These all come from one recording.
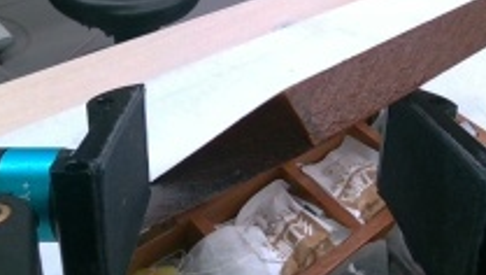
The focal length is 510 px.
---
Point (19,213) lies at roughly 69 mm from the camera.
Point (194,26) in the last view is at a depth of 499 mm.
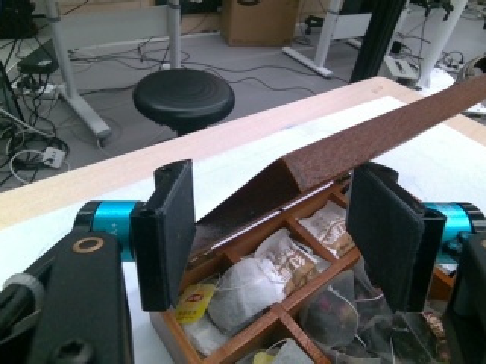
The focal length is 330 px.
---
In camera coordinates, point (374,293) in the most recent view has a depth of 244 mm.
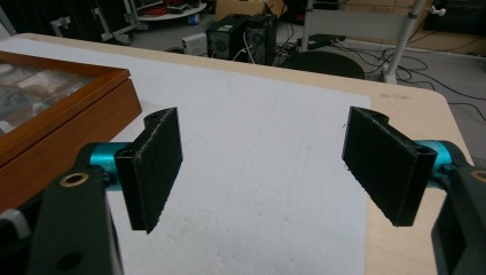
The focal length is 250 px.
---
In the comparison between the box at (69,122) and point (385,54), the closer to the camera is the box at (69,122).
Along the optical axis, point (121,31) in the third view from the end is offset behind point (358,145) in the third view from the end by 639 mm.
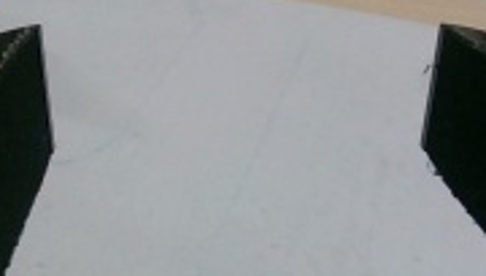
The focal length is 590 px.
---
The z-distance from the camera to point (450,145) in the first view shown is 85 mm.
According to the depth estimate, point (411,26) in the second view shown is 3258 mm from the camera.
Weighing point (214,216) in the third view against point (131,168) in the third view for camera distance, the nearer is point (131,168) in the third view.
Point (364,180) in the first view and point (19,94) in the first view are 274 mm apart.
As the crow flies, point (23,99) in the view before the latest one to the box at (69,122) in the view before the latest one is 88 mm.
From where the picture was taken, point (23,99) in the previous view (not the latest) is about 279 mm away.
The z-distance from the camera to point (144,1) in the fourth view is 415 mm.
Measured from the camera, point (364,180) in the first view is 291 mm away.
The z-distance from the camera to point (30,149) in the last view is 98 mm.
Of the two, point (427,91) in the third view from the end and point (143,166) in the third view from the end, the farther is point (427,91) in the third view from the end.
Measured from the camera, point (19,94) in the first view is 395 mm away.
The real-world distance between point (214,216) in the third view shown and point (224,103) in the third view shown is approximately 180 mm.
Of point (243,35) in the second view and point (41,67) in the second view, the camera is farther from point (243,35) in the second view.
